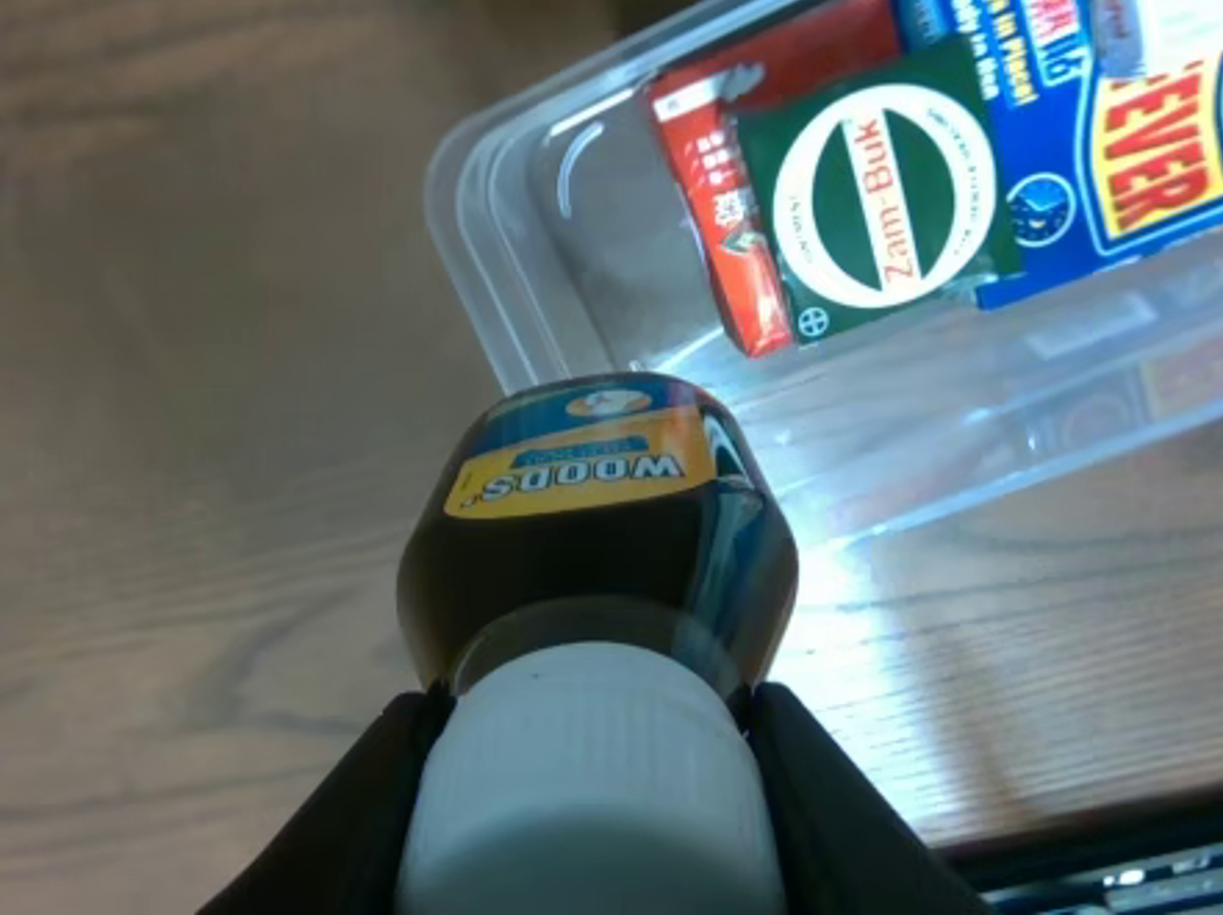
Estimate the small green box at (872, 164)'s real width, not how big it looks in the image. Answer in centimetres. 5.8 cm
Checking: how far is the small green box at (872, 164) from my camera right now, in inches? 8.9 in
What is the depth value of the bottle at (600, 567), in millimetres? 93 mm
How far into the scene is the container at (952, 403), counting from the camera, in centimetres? 31.5 cm
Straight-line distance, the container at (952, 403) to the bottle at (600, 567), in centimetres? 25.8 cm
